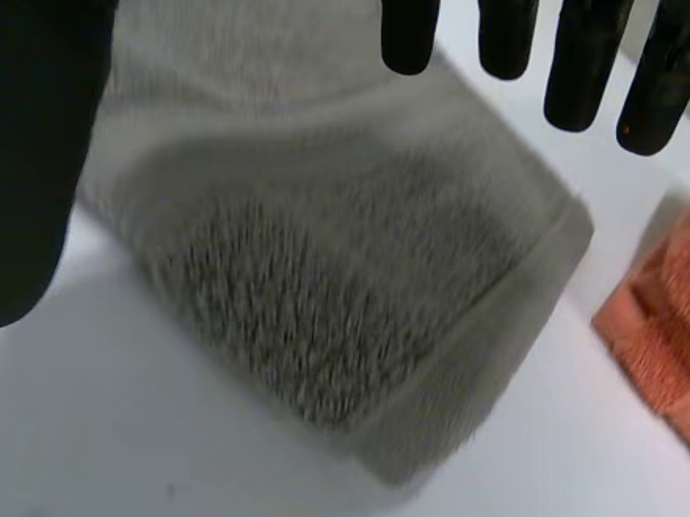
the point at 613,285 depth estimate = 26.3 centimetres
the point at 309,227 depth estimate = 18.7 centimetres
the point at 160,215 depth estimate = 16.3 centimetres
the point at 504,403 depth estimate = 18.5 centimetres
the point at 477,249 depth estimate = 22.5 centimetres
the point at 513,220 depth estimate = 25.0 centimetres
